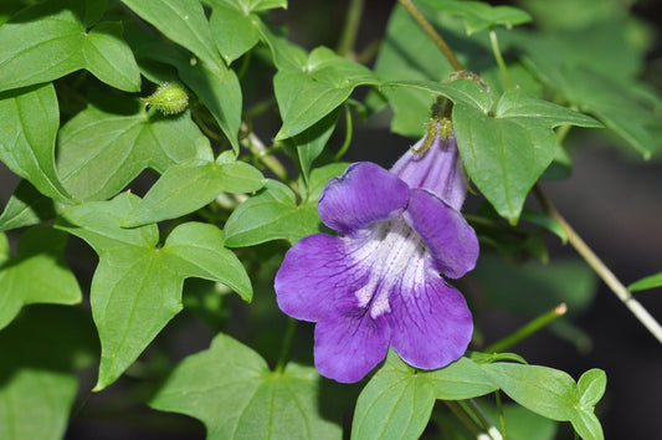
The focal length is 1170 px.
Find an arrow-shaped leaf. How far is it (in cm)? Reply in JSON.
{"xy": [144, 275], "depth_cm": 20.9}
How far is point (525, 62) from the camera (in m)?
0.289
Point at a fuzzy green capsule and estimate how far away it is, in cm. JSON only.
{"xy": [169, 98], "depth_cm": 21.7}
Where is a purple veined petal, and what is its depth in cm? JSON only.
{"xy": [429, 321], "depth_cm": 21.0}
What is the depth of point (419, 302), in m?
0.214
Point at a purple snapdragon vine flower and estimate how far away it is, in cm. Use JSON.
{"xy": [385, 266], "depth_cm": 22.2}
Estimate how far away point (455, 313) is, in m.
0.209
